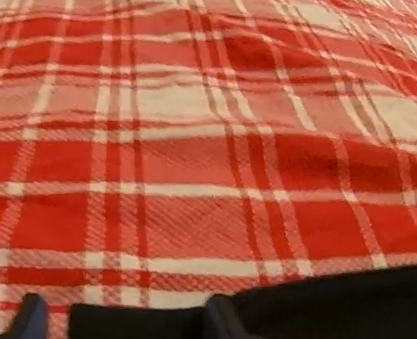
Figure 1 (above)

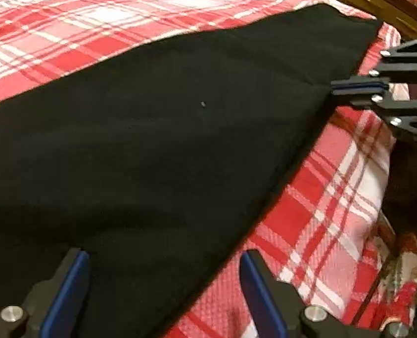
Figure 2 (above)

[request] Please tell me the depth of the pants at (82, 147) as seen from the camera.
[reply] Roughly 0.148 m
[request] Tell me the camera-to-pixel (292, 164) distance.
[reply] Roughly 0.209 m
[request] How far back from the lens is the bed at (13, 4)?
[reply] Roughly 0.300 m
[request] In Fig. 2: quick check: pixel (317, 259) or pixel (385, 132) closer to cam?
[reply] Pixel (317, 259)
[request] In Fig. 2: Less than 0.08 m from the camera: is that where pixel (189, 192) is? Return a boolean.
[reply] False
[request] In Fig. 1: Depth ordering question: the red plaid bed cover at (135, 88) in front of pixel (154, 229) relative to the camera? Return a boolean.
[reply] False
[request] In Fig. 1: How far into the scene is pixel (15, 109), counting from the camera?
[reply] Roughly 0.202 m
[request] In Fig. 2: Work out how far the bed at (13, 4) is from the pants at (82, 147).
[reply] Roughly 0.325 m
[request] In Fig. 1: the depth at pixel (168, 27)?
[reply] Roughly 0.296 m
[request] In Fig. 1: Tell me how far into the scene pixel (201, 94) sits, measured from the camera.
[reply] Roughly 0.234 m
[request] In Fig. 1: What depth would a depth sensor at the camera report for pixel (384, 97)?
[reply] Roughly 0.270 m
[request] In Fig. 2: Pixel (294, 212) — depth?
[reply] Roughly 0.187 m
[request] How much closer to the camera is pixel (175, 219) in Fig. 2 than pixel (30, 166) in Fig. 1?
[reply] 0.029 m
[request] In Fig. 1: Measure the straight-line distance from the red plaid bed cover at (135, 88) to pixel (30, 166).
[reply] Roughly 0.085 m
